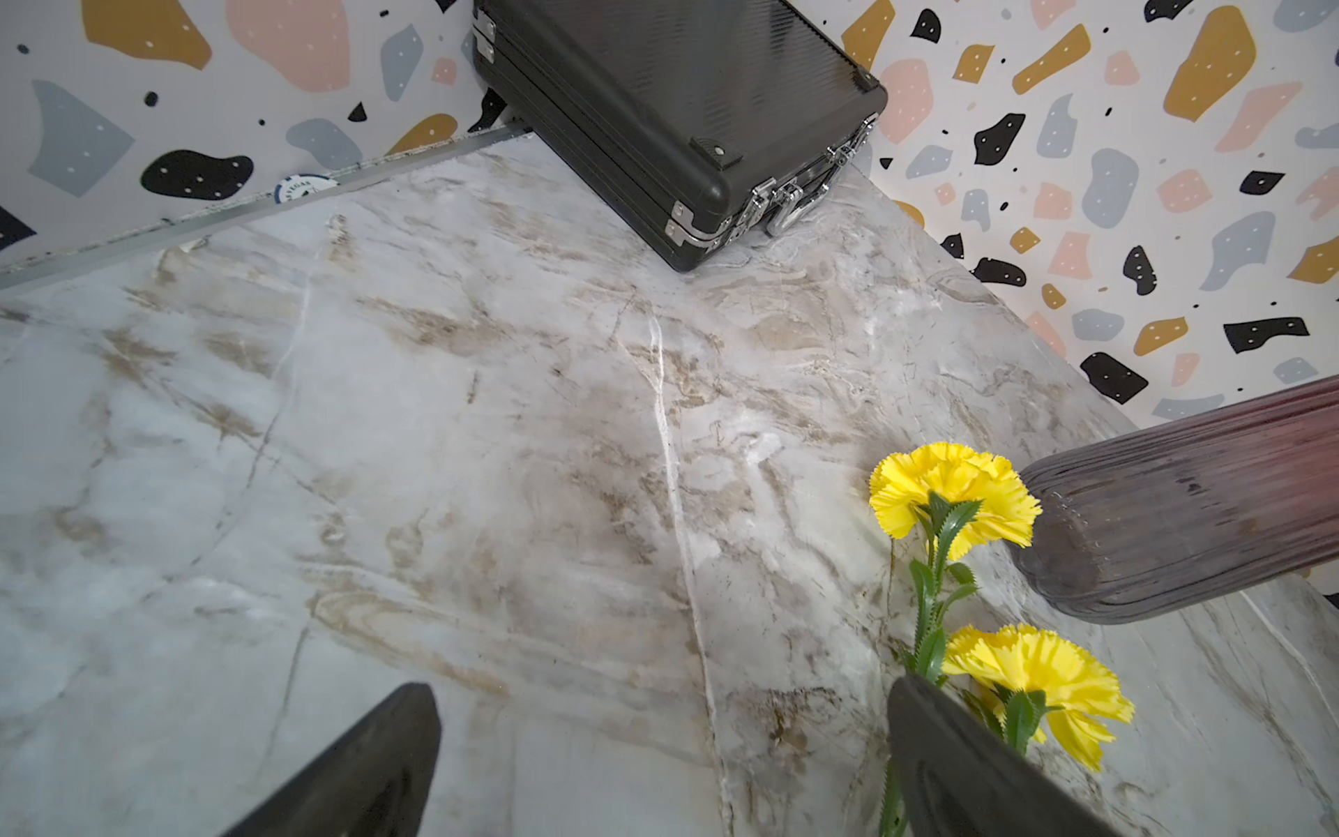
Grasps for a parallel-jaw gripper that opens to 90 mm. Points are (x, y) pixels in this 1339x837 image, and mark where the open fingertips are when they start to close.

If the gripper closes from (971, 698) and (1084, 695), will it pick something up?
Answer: No

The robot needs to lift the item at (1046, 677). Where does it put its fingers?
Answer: [[979, 615], [1027, 755]]

